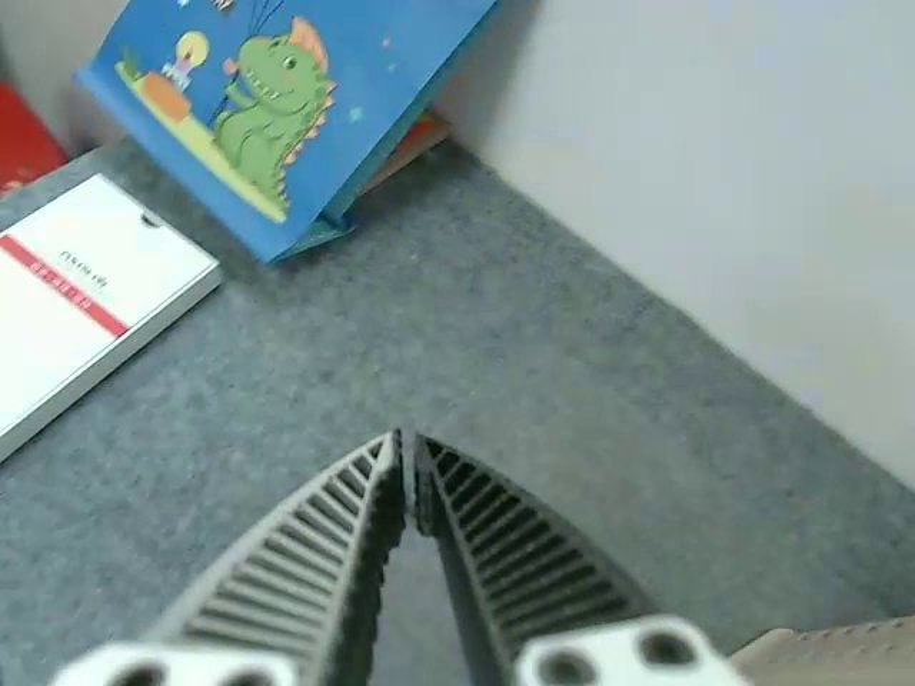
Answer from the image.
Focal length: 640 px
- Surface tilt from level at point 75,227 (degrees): 0
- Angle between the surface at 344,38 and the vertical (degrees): 49
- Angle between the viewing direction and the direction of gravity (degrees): 33
